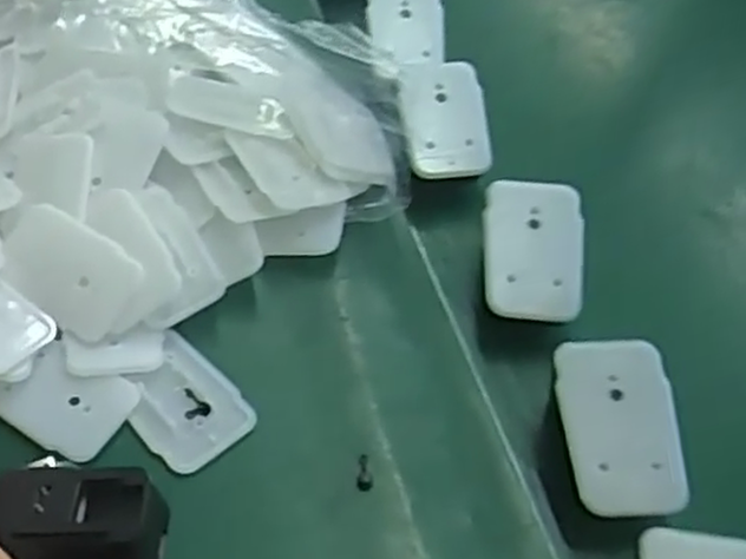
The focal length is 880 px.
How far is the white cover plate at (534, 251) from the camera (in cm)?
40.5
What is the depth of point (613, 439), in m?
0.343
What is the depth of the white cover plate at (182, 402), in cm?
38.0
